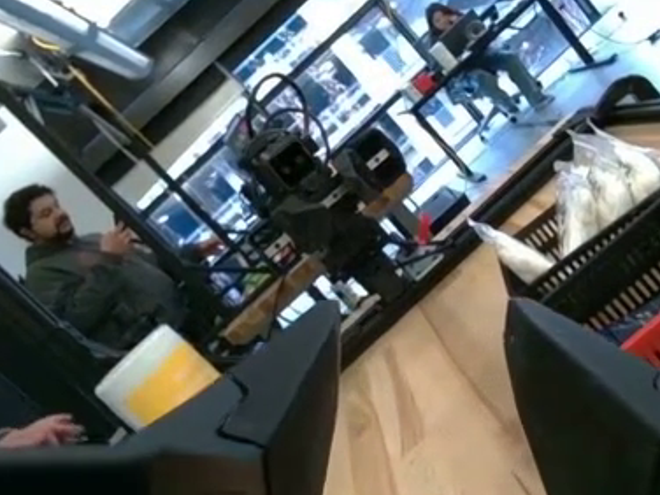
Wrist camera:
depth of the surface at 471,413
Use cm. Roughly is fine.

47 centimeters

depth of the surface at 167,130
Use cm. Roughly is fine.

431 centimeters

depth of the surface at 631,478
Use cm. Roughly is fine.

6 centimeters

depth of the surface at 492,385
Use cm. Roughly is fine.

47 centimeters

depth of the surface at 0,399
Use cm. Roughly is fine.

330 centimeters

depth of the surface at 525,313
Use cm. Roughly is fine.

9 centimeters

